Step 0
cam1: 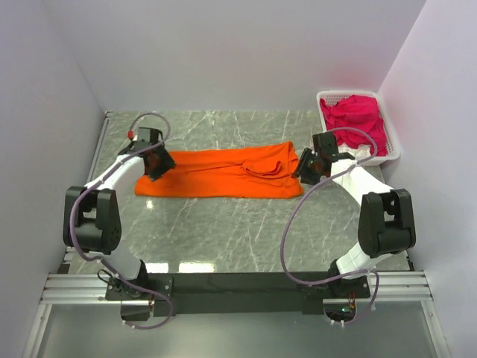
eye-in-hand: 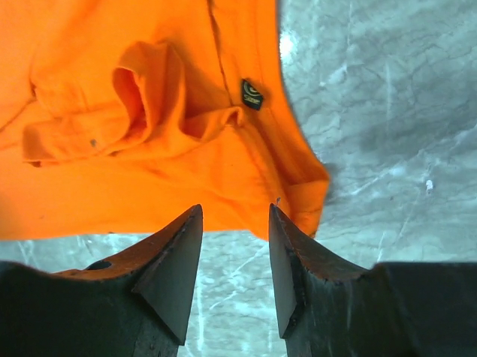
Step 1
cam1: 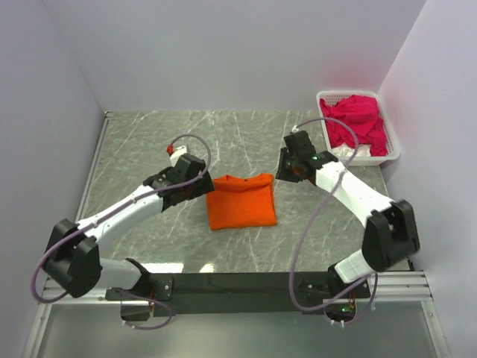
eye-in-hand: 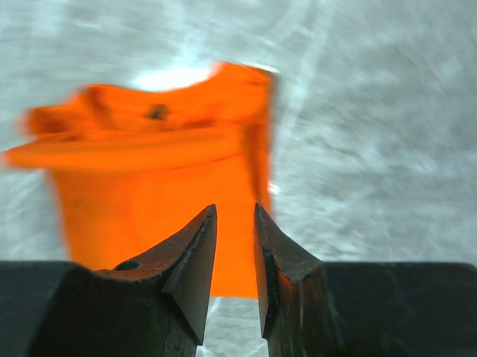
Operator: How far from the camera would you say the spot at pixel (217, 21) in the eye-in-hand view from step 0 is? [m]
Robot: 0.174 m
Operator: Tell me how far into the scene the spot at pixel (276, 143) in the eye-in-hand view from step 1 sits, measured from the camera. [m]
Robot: 0.252 m
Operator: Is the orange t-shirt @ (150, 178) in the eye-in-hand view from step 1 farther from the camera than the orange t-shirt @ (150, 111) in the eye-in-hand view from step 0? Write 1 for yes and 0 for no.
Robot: 1
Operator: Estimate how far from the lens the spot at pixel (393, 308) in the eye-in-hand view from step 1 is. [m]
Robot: 0.030 m
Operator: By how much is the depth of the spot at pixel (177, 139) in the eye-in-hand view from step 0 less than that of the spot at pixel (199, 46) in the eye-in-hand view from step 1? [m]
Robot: 0.067 m
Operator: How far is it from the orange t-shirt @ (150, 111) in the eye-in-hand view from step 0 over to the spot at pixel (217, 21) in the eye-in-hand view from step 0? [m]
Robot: 0.067 m
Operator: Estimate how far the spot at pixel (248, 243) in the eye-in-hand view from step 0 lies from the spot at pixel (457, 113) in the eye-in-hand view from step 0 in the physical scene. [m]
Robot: 0.165 m
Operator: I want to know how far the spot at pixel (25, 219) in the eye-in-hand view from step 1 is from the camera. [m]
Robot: 0.375 m
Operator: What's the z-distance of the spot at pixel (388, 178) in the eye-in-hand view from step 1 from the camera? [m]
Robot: 0.232 m
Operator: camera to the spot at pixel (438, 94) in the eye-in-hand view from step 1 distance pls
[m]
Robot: 0.206 m
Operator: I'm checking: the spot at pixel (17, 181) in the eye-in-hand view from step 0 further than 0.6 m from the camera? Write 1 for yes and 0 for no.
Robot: 0
